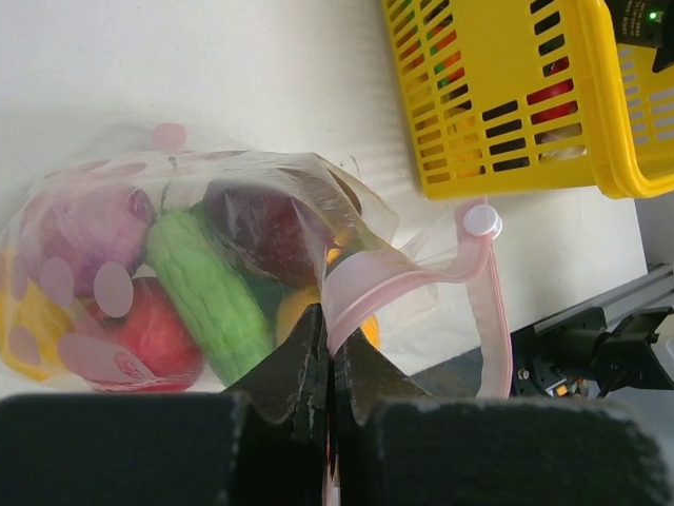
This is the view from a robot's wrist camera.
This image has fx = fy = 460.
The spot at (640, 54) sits 0.52 metres from the camera.
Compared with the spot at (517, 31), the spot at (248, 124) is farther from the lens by 0.09 metres.
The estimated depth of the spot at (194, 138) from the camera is 0.41 metres.
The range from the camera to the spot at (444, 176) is 0.45 metres.
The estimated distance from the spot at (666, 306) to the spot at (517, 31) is 0.63 metres.
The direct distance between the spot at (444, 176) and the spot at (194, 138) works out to 0.24 metres.
